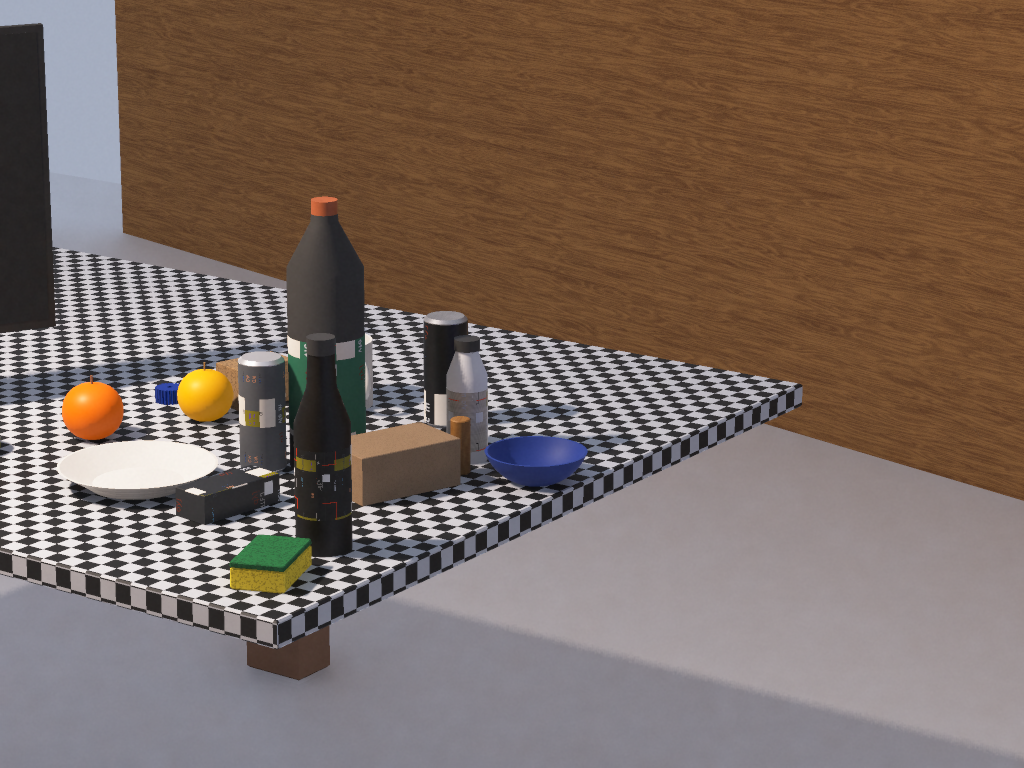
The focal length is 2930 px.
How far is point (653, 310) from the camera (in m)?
6.970
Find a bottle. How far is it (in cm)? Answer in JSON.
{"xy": [327, 309], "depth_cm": 328.2}
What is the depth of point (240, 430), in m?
3.332
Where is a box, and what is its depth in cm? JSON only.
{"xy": [227, 494], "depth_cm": 317.9}
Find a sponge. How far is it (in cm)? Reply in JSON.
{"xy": [270, 563], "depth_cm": 295.7}
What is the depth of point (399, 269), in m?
7.669
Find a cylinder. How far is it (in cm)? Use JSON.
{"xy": [464, 434], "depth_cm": 332.2}
